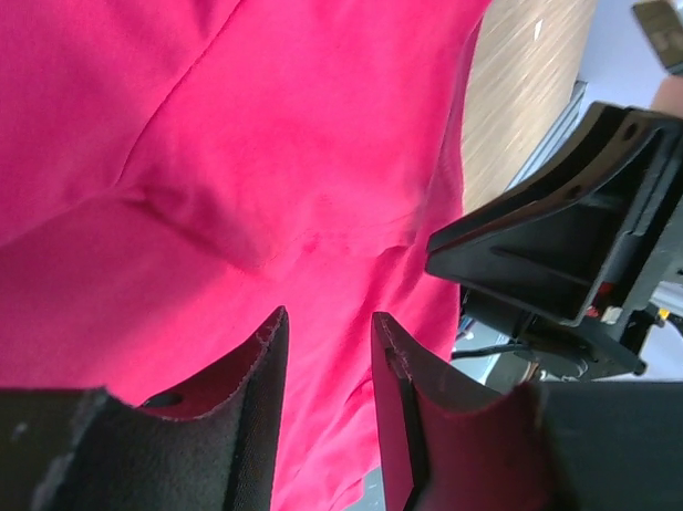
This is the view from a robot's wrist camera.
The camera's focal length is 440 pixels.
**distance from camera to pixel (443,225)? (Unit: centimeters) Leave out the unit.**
29

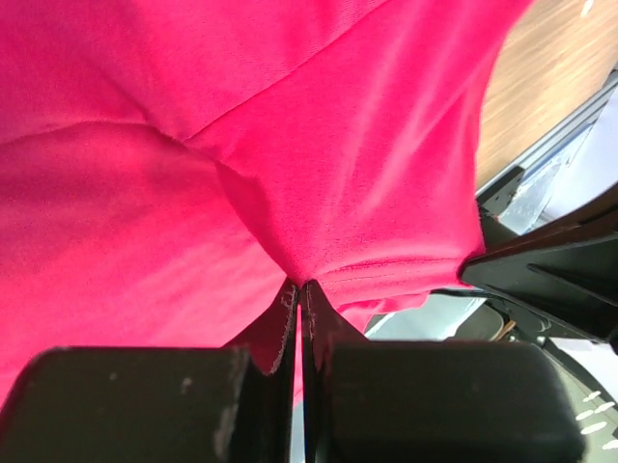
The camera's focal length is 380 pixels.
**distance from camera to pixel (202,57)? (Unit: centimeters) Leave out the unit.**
12

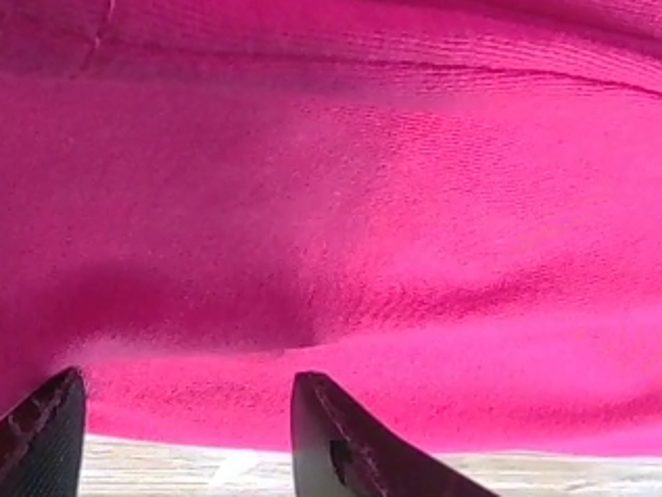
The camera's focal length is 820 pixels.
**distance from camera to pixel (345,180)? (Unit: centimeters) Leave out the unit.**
13

